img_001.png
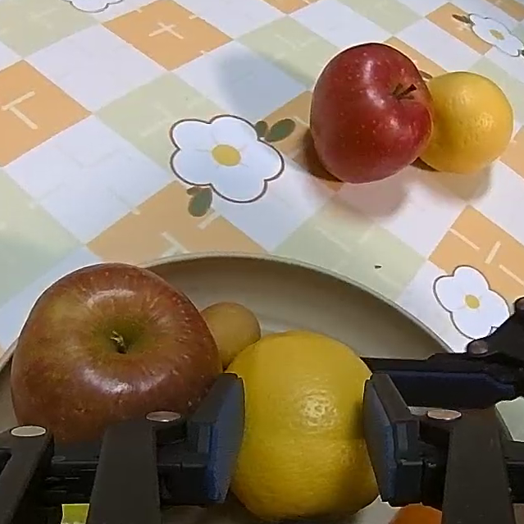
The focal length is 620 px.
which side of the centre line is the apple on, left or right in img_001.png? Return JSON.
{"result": "right"}
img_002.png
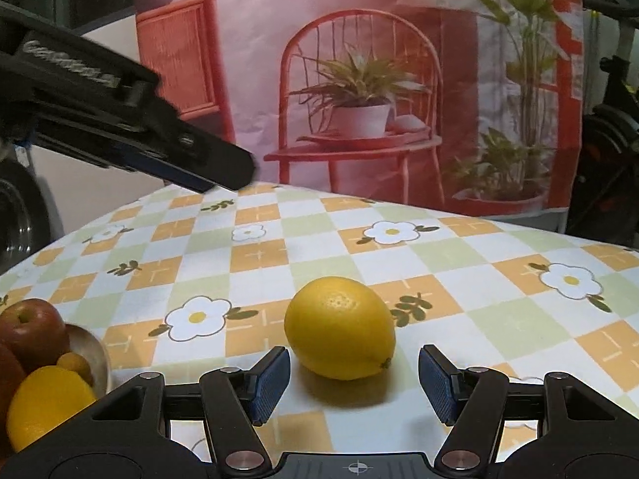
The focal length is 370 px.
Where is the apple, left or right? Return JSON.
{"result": "left"}
